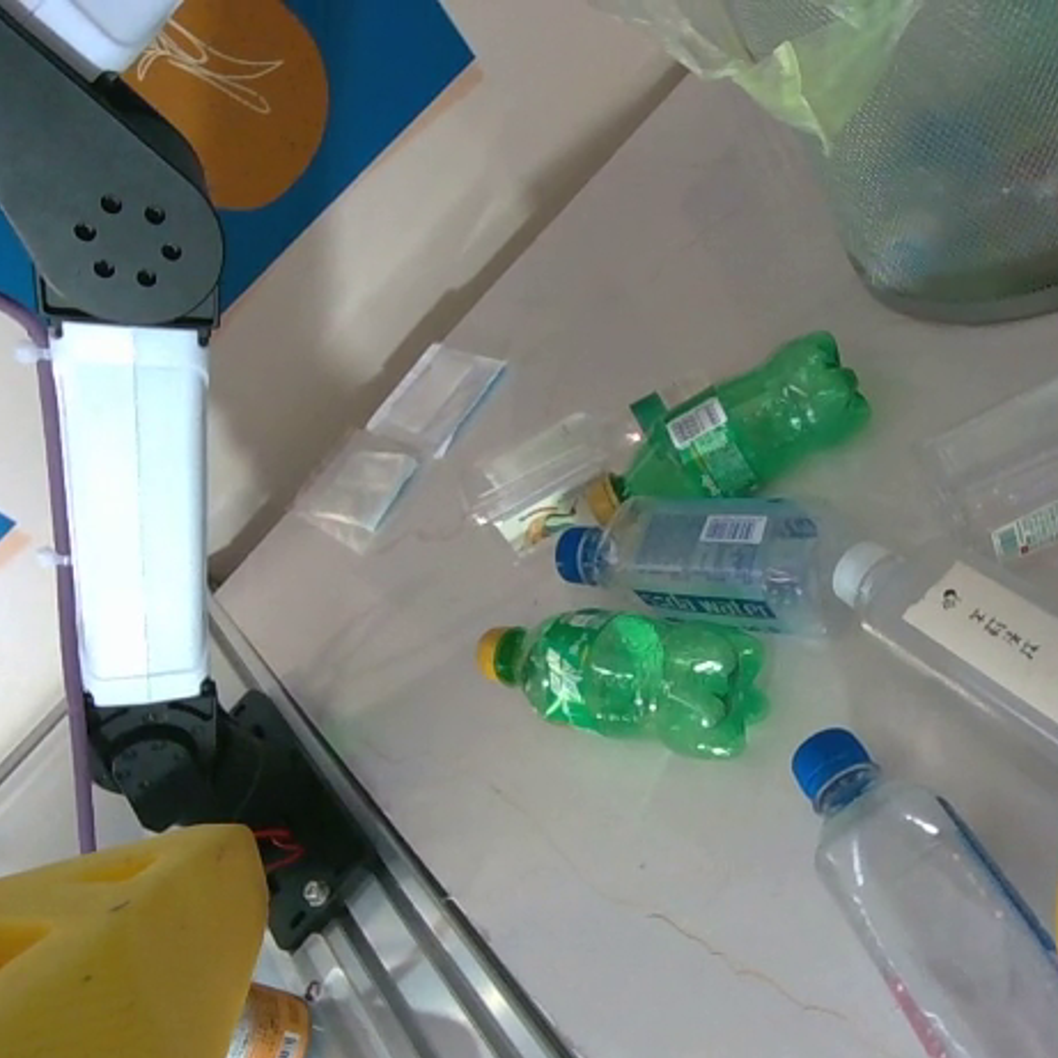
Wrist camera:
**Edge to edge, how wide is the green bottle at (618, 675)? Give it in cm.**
About 5.8 cm.

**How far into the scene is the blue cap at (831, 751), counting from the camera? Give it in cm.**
That's 35.9 cm.

